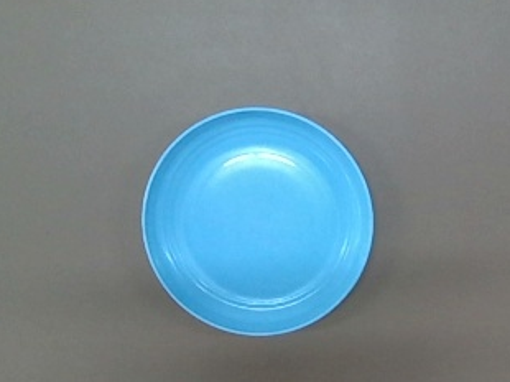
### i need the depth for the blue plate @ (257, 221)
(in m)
0.57 m.

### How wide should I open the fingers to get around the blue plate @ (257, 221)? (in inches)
Around 8 in across.

